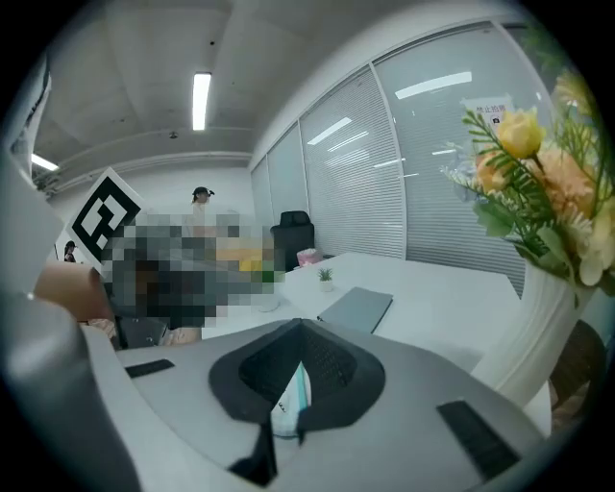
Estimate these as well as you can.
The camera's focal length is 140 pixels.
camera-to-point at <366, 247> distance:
1.20 metres
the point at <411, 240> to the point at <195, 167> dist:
3.59 metres
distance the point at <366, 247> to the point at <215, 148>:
3.16 metres
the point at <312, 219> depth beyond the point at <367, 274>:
1.03 metres
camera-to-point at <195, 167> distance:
2.28 metres
